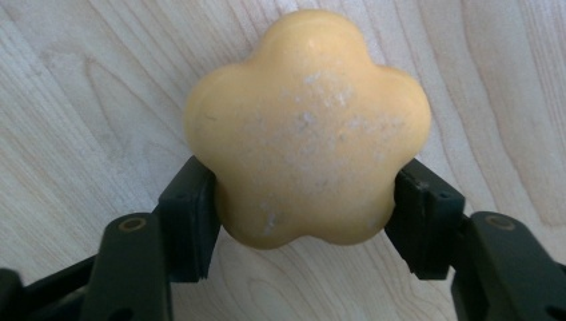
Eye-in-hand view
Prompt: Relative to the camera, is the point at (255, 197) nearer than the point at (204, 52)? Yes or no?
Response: Yes

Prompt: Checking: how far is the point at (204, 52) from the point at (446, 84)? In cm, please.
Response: 8.3 cm

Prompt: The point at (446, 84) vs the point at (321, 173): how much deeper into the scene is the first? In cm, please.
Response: 3.3 cm

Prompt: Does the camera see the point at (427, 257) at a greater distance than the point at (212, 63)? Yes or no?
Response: No

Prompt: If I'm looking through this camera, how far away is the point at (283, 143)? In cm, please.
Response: 6.6 cm

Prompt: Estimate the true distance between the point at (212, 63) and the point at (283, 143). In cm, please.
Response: 4.5 cm

